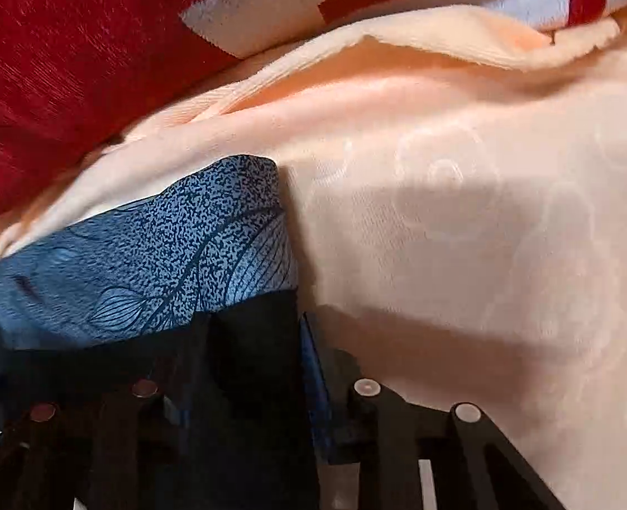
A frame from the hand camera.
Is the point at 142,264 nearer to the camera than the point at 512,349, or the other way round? the point at 512,349
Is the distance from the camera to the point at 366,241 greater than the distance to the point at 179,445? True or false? true
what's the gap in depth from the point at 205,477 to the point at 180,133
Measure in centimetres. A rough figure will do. ~5 centimetres
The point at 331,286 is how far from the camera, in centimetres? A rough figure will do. ~13 centimetres
